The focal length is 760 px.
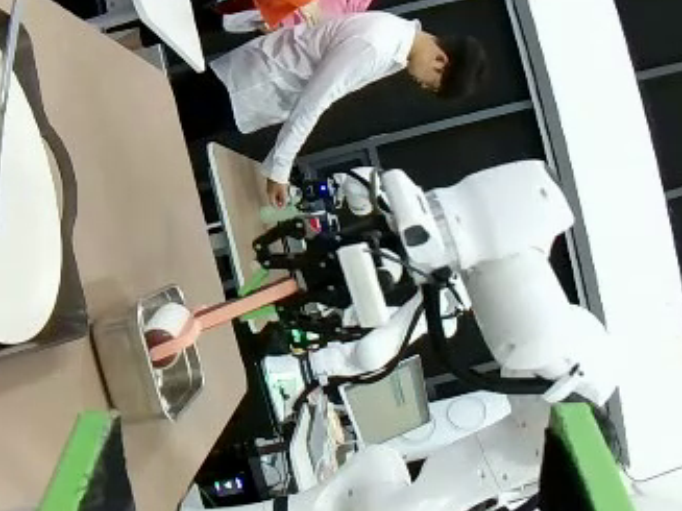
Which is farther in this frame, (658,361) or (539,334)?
(658,361)

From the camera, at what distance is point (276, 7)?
2100mm

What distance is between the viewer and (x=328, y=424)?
2.97m

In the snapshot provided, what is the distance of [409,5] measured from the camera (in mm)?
4587

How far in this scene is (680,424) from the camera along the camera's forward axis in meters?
4.70

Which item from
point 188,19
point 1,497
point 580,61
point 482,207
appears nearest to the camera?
point 1,497

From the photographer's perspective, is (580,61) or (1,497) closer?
(1,497)

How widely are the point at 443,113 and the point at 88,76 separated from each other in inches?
156.39

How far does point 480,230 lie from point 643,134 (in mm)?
4248

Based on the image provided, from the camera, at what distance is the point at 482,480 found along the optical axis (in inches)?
42.42

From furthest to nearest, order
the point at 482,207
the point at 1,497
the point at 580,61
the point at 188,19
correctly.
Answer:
the point at 580,61
the point at 188,19
the point at 482,207
the point at 1,497

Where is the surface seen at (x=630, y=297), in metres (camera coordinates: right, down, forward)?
(1.854, 0.280, 4.621)

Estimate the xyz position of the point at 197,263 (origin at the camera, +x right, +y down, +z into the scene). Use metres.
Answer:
(-0.234, 0.015, 1.223)

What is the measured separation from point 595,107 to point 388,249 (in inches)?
165.15

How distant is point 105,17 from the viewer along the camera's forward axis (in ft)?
4.88

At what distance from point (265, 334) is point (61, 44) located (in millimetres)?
1687

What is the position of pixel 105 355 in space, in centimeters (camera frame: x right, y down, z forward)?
(-22.3, 9.6, 69.2)

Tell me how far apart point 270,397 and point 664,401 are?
3.44 metres

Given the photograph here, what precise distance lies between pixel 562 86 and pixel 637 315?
1540mm

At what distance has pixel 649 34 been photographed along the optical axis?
446.9cm

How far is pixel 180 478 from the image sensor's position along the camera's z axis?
2.761ft

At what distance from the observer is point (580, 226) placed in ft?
15.15

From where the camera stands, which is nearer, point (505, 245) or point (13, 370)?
point (13, 370)
